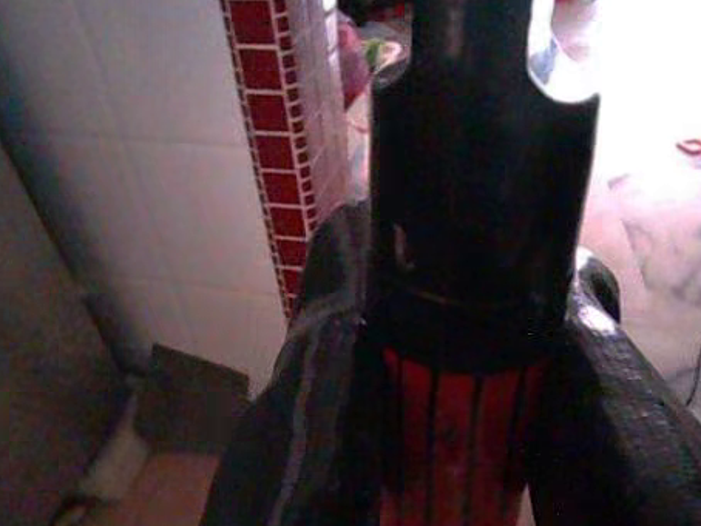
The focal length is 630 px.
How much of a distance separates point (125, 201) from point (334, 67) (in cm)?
33.6

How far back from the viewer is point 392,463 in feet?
0.27

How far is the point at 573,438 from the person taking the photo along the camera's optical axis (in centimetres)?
6.5

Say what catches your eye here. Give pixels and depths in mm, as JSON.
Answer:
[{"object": "red shaft", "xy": [459, 517], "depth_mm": 82}]

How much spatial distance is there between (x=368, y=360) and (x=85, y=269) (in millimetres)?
986

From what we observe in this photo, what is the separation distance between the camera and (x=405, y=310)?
68 millimetres

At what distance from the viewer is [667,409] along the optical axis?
2.46 inches

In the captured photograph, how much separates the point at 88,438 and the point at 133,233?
29.7cm

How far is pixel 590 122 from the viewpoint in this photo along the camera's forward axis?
59 mm

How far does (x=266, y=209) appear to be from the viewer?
0.80m

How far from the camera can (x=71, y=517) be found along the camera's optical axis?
92.8 centimetres

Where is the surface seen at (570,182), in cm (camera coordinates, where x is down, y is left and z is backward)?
(-0.8, -2.2, -6.0)

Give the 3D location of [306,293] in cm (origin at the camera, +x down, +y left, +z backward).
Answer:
(0.4, 0.6, -9.0)

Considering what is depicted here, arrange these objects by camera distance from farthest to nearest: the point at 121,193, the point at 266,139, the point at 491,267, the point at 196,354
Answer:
the point at 196,354 → the point at 121,193 → the point at 266,139 → the point at 491,267

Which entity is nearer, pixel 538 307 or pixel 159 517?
pixel 538 307

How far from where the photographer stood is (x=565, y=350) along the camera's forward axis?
0.07m

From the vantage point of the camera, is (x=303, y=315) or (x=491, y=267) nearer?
(x=491, y=267)

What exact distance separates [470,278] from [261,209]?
0.77 meters
